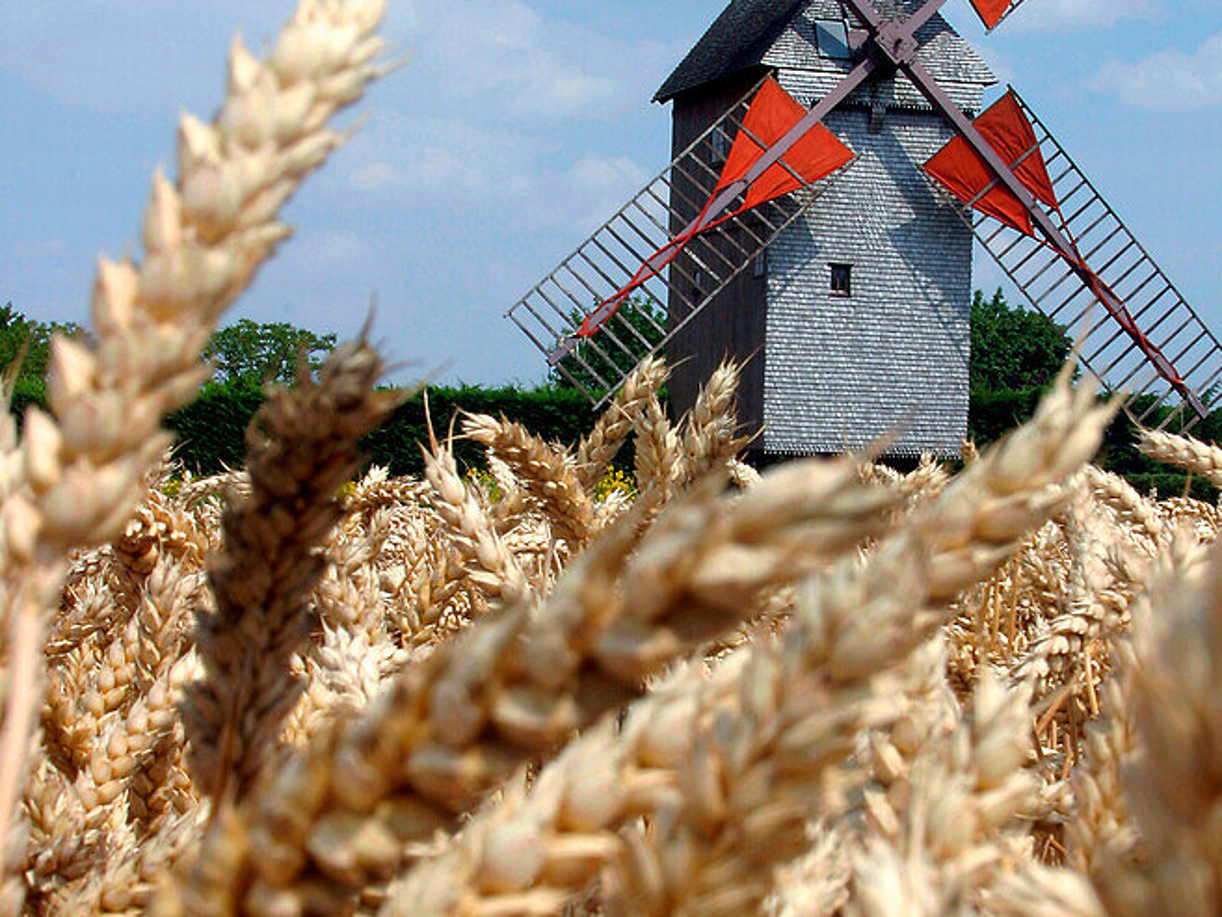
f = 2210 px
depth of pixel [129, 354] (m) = 0.398
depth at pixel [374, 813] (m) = 0.394
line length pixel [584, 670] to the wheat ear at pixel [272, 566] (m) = 0.063
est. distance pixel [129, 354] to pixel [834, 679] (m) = 0.140
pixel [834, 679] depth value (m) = 0.393
